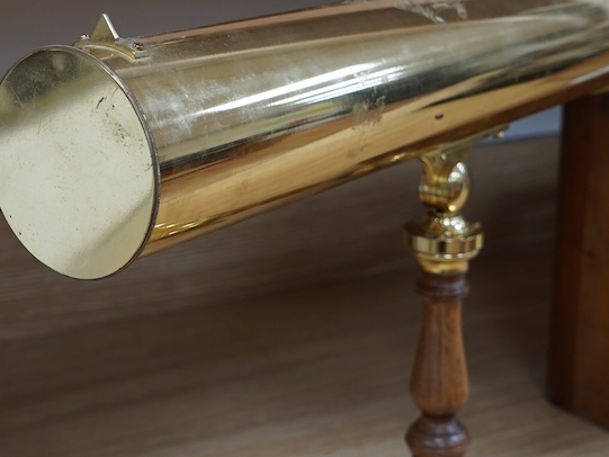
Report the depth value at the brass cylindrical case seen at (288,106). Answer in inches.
Somewhere near 34.1 in.

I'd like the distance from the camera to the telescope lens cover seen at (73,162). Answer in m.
It's about 0.825 m away.

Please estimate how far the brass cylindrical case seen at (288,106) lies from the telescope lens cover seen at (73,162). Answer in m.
Roughly 0.098 m.

